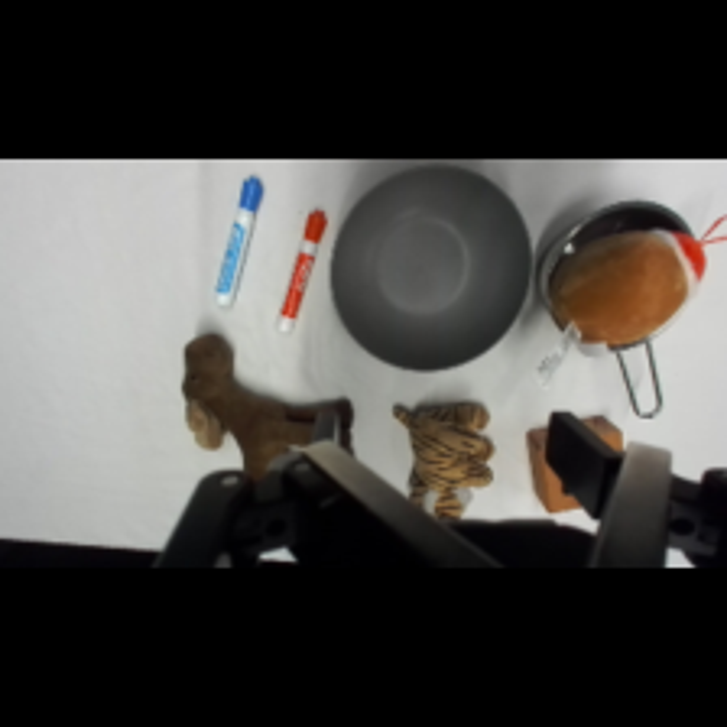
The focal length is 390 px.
1. Is the breadth of the grey bowl located at 433,264 smaller than 40 cm? Reply YES or NO.
YES
2. Compare the orange ball located at 631,287 with the stripy plush toy located at 443,449: which one is closer to the camera?
orange ball
3. If I'm looking through this camera, how far away is the deer located at 245,413? Answer in cm. Just the number.
40.4
4. Depth reading at the grey bowl located at 433,264? Answer in cm. Just the number.
39.5
